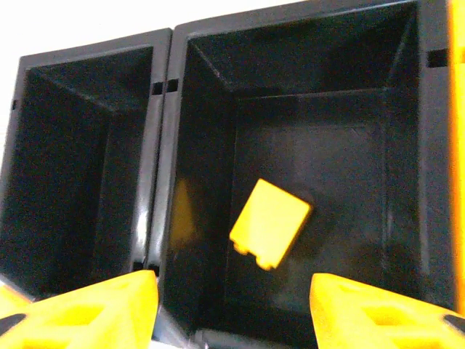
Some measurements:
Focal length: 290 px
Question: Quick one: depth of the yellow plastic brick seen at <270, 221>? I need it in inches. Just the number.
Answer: 6.4

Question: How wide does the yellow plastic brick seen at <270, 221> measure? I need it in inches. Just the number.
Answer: 1.3

